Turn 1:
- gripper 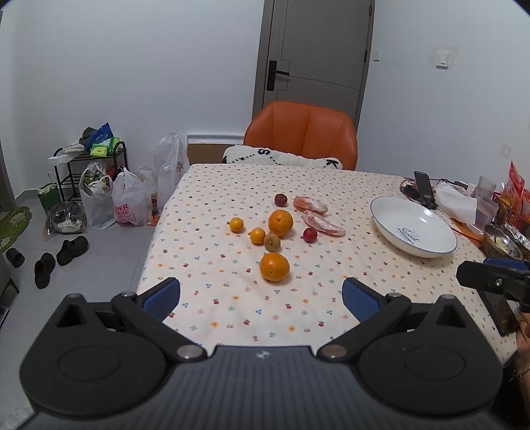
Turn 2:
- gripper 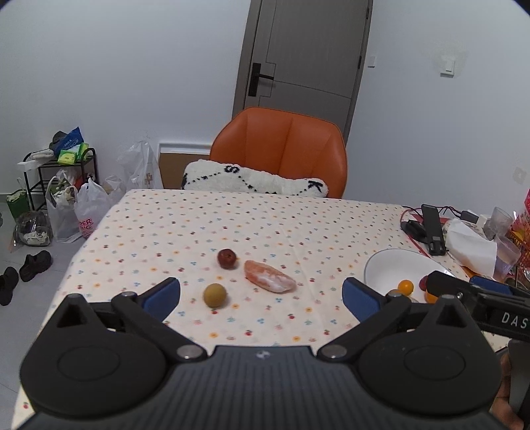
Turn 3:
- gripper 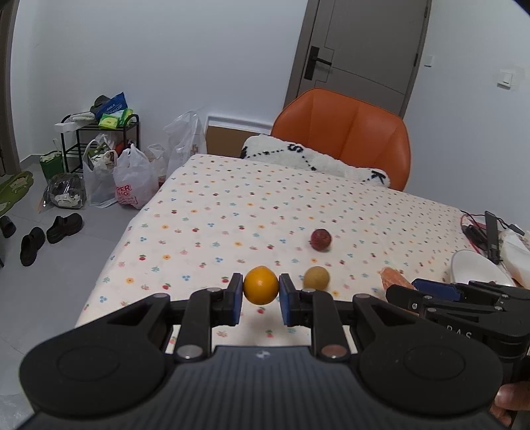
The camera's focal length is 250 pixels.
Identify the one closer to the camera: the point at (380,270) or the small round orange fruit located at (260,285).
Looks like the small round orange fruit located at (260,285).
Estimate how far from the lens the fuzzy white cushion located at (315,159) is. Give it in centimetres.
Roughly 73.3 centimetres.
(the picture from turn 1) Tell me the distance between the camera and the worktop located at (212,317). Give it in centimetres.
Somewhere near 26.8 centimetres.
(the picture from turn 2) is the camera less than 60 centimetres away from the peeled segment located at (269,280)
Yes
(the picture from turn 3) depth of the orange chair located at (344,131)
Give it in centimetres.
Around 78.5 centimetres.
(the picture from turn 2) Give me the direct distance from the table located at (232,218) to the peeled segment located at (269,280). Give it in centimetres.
Somewhere around 17.5 centimetres.
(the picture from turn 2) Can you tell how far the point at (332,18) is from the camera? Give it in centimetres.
That's 125.7 centimetres.
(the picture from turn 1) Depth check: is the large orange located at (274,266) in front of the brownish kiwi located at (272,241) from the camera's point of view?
Yes
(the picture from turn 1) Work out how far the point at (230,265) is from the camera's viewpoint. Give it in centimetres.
Roughly 34.5 centimetres.
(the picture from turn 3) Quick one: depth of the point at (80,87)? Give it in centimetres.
It's 130.8 centimetres away.
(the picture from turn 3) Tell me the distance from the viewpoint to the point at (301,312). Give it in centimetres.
Close to 10.3 centimetres.
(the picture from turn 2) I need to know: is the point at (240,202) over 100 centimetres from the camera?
No
